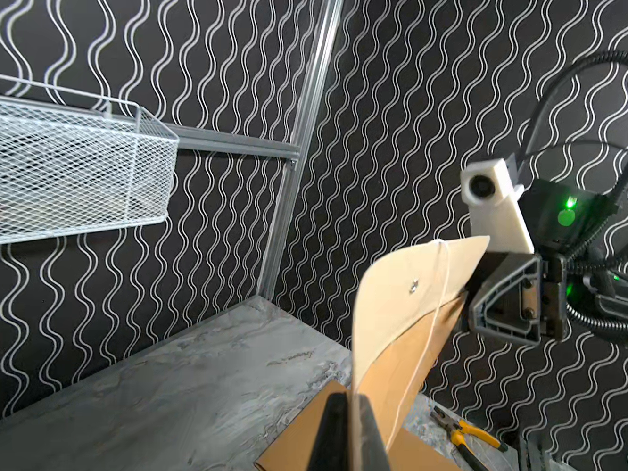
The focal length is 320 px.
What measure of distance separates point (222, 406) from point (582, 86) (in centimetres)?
83.0

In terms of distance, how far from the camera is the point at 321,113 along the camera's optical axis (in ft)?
2.741

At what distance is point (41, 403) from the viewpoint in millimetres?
516

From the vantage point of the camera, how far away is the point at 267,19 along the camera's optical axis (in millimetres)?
653

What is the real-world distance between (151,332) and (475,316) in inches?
25.92

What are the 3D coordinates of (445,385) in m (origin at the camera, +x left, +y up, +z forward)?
(-0.321, -0.342, 0.736)

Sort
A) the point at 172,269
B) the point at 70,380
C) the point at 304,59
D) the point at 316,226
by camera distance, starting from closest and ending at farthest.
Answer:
the point at 70,380 < the point at 172,269 < the point at 304,59 < the point at 316,226

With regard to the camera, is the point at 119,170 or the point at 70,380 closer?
the point at 119,170

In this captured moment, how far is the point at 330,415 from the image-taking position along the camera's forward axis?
83 millimetres

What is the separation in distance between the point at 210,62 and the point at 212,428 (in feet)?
1.902

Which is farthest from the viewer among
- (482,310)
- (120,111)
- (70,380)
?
(70,380)

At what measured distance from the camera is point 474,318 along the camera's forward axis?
22.0 centimetres

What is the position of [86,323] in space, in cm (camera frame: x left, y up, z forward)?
(36.8, -13.6, 56.9)

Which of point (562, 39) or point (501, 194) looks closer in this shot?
point (501, 194)

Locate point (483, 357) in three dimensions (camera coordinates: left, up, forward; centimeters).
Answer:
(-38.7, -26.0, 67.7)

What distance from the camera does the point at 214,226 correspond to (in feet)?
2.435

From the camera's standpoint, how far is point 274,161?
2.733 ft

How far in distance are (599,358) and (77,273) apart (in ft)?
3.057

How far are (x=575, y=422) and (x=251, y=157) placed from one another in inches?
34.73

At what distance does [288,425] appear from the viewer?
0.569 m

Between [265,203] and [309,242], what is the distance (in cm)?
15.7

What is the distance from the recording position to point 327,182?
850 mm

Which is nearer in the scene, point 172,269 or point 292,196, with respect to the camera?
point 172,269
